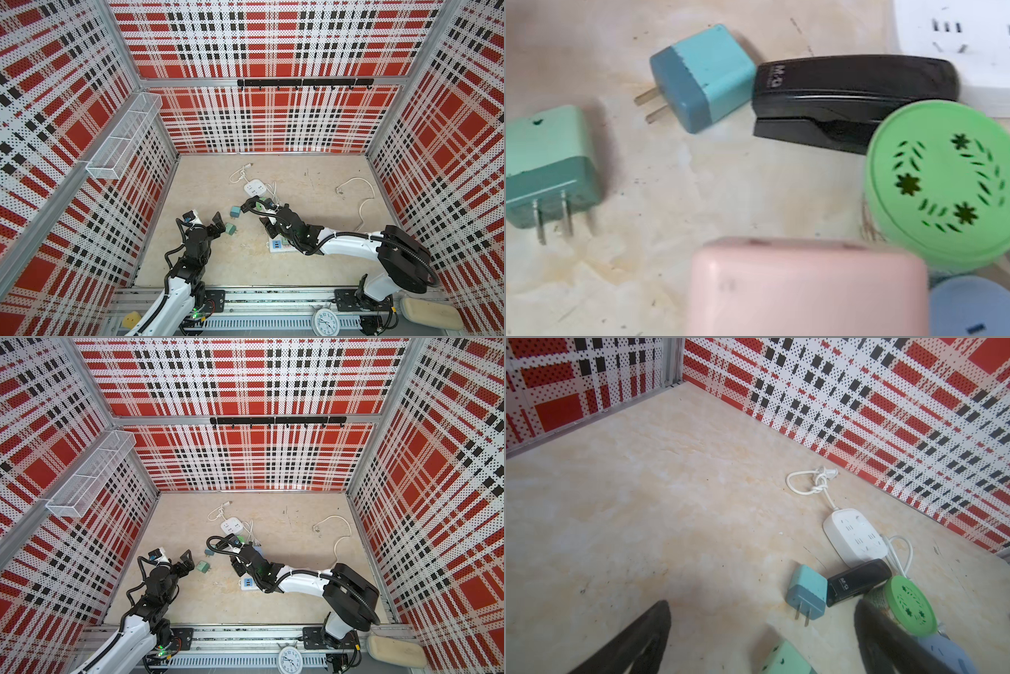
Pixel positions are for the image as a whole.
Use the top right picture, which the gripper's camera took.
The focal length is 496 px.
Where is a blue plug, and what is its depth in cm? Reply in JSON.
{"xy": [701, 79], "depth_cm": 25.5}
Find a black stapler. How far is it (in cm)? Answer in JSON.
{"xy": [850, 93], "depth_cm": 23.2}
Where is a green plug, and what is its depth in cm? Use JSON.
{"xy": [546, 167], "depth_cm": 22.7}
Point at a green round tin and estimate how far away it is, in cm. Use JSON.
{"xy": [949, 189], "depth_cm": 20.2}
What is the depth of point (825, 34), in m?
0.31
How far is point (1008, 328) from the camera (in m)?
0.19
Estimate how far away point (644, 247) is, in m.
0.24
